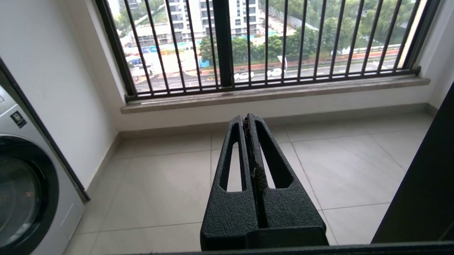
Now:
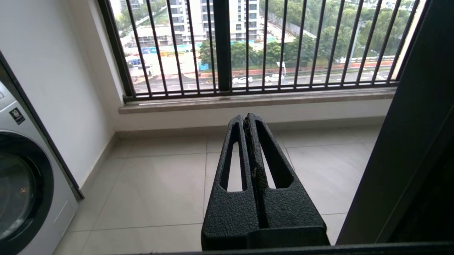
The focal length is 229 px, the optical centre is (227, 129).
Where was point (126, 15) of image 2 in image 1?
[125, 14]
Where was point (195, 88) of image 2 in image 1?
[197, 84]
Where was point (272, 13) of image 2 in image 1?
[271, 6]
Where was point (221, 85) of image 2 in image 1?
[223, 81]
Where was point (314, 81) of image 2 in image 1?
[317, 73]
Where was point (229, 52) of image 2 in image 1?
[230, 48]
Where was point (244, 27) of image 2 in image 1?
[243, 22]
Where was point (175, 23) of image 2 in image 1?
[174, 21]
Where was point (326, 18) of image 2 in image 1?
[327, 9]
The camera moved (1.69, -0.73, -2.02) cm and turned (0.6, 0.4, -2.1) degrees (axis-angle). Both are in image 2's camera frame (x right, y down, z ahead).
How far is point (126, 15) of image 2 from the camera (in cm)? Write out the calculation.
Same point in image 1: (125, 14)
Lens distortion: small
Corrected for the turn = (125, 14) rotated by (-0.6, -0.4, 2.1) degrees = (128, 13)
Parallax in x = 128 - 126 = 2 px, too small to triangulate
Depth by eye ~ 148.3 cm
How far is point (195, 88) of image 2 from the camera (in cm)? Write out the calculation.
Same point in image 1: (197, 84)
Lens distortion: small
Corrected for the turn = (197, 84) rotated by (-0.6, -0.4, 2.1) degrees = (197, 85)
Parallax in y = 85 - 88 = -3 px, too small to triangulate
Depth by eye ~ 177.8 cm
